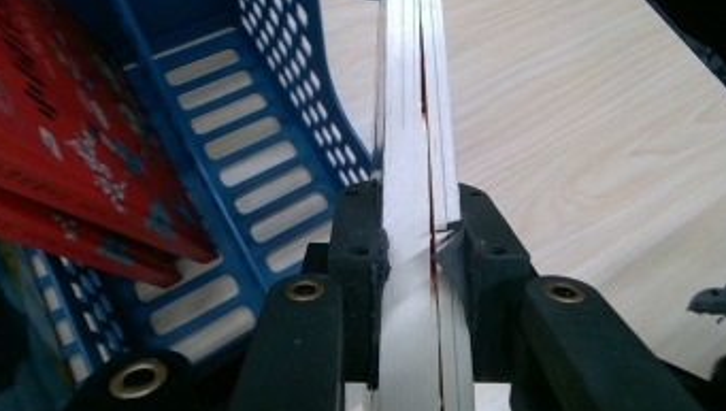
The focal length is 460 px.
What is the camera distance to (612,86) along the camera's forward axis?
0.411 metres

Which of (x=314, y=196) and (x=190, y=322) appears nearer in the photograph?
(x=190, y=322)

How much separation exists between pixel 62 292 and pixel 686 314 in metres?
0.405

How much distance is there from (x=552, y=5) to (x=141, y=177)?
15.71 inches

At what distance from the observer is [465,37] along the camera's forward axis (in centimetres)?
41.0

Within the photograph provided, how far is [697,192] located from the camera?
0.381 metres

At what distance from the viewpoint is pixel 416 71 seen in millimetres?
119

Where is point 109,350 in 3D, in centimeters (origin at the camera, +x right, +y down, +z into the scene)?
(-13.1, 7.5, 24.2)

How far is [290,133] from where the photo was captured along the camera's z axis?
0.351 meters

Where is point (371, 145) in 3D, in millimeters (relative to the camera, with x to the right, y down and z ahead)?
(7, -46, 359)

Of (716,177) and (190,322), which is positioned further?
(716,177)

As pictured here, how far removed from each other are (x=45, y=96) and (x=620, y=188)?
1.274 ft

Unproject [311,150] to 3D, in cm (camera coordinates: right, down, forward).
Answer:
(-3.8, -4.2, 34.8)

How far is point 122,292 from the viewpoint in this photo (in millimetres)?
298

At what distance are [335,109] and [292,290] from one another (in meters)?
0.206

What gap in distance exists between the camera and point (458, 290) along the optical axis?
0.086m

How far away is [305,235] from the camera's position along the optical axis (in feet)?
1.073

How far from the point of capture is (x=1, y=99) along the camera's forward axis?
14.4cm

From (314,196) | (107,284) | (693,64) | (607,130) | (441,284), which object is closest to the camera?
(441,284)

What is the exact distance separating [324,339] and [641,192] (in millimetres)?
392

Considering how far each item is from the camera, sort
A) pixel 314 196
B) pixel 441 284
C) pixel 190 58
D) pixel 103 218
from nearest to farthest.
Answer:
pixel 441 284 → pixel 103 218 → pixel 314 196 → pixel 190 58

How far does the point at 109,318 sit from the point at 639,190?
396 mm

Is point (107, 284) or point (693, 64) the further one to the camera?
point (693, 64)
